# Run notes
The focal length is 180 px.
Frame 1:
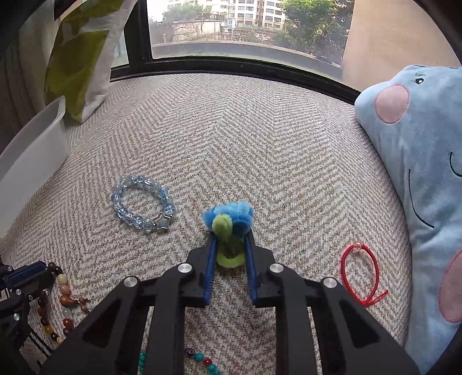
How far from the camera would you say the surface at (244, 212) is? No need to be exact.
About 109 mm.
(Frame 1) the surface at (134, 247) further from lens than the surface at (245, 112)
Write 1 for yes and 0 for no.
0
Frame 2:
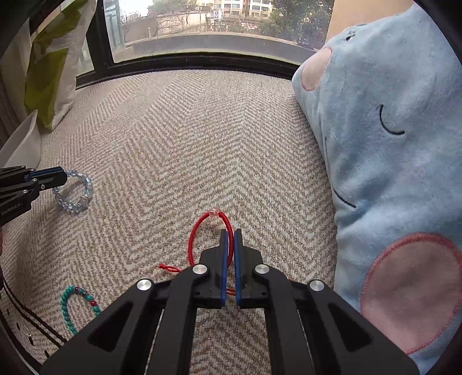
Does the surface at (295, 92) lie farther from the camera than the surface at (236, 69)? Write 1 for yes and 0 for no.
0
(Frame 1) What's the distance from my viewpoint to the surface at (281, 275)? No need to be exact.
About 72 mm.
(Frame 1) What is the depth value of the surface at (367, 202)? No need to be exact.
About 154 mm.
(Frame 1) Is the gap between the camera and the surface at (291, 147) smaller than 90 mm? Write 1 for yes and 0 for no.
0
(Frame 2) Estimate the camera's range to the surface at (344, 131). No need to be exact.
About 116 mm.
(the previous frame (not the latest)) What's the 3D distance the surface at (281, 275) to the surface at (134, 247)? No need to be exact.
About 112 mm.
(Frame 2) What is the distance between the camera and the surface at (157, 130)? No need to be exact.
About 212 mm.
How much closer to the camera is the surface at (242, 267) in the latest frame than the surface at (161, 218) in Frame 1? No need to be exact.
54 mm.
